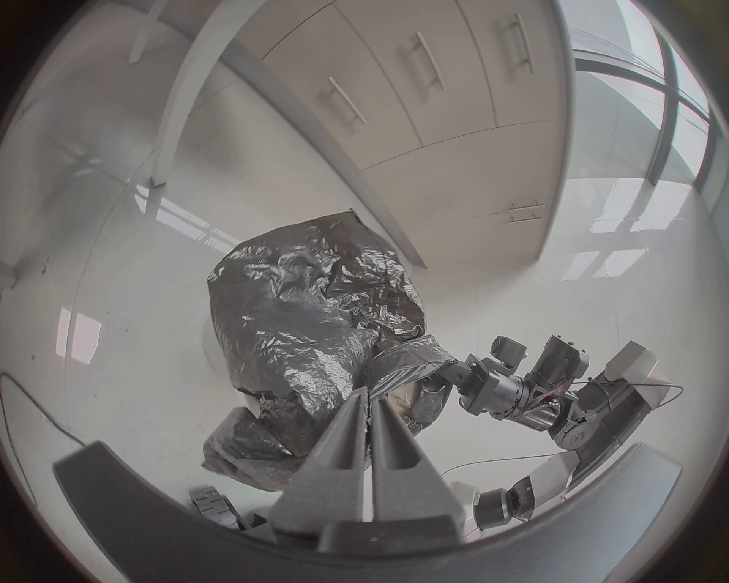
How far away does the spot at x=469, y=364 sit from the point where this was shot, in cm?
23.1 cm

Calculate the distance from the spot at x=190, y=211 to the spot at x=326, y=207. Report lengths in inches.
16.5 in

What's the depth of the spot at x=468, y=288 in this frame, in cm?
103.6 cm

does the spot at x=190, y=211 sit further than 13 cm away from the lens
Yep

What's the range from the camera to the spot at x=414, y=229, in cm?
87.6 cm

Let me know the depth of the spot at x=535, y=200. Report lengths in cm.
54.7 cm

